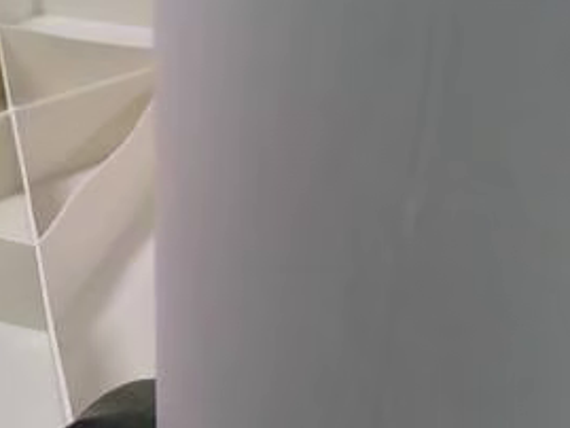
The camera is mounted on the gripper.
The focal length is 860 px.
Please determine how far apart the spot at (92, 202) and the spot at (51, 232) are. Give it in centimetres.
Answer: Somewhere around 3.4 cm.
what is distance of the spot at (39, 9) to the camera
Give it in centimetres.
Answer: It's about 50.0 cm away.
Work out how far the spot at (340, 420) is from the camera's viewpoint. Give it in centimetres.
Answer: Looks like 5.1 cm.
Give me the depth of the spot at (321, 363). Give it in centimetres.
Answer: 5.1 cm from the camera.
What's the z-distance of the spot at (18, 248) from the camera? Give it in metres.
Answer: 0.254 m, roughly.
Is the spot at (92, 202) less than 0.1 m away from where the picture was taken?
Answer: no
